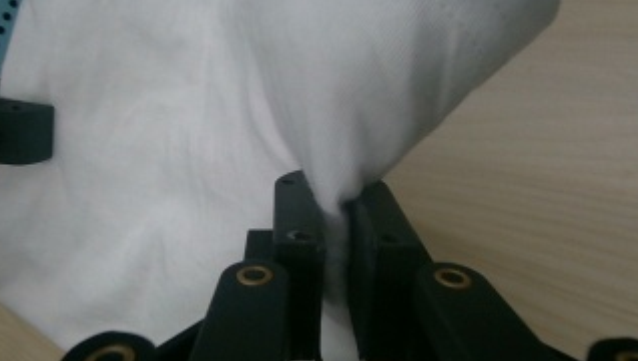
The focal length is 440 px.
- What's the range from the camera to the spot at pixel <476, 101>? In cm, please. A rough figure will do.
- It's 27 centimeters away.
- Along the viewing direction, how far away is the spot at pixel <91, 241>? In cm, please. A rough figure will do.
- The camera is 14 centimeters from the spot at pixel <91, 241>.
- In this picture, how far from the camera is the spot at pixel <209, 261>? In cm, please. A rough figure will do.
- Its depth is about 12 centimeters.
